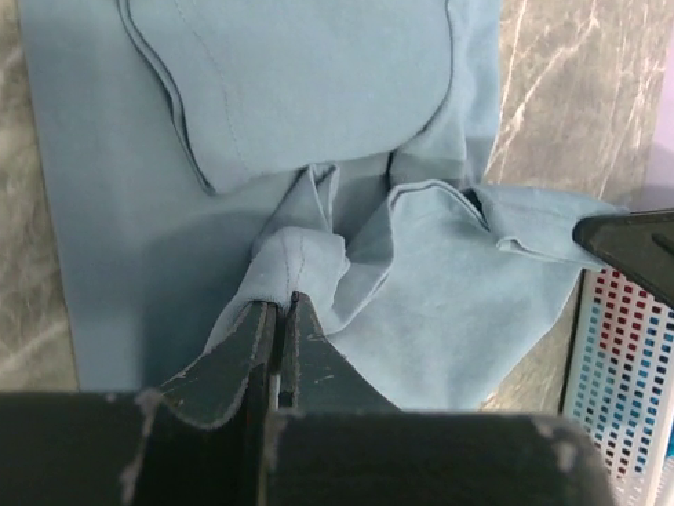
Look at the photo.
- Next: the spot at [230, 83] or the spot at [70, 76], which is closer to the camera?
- The spot at [70, 76]
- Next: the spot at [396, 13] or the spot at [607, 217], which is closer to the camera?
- The spot at [396, 13]
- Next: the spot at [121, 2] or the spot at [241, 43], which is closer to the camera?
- The spot at [121, 2]
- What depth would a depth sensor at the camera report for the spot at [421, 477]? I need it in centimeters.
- 3.1 cm
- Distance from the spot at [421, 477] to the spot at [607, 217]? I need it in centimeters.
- 28.3 cm
